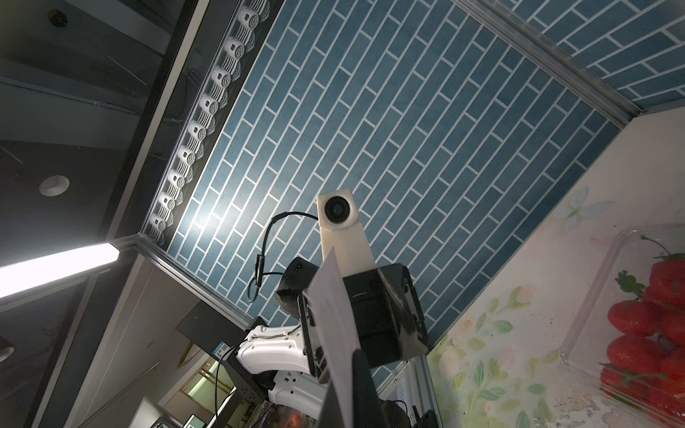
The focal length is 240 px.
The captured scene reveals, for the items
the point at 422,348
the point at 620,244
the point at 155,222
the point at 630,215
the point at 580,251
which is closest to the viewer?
the point at 422,348

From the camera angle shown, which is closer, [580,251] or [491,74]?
[580,251]

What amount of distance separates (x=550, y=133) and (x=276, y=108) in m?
0.70

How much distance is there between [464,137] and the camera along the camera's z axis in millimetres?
612

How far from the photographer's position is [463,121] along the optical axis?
23.87 inches

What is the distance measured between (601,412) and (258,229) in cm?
76.2

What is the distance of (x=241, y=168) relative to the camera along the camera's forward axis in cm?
72.0

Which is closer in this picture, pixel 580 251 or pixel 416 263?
pixel 580 251

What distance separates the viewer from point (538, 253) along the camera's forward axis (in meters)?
0.53

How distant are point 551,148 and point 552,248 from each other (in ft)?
0.79

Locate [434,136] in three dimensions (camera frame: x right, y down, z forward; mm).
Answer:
(228, -204, 623)

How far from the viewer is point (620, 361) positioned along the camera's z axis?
0.835 ft

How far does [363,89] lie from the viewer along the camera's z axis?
24.89 inches

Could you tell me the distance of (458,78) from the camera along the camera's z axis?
593 mm

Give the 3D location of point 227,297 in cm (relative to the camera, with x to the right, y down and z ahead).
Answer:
(-39.3, 23.6, 80.1)

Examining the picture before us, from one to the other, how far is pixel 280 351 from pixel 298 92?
59.2cm

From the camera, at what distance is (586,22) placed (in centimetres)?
45.0
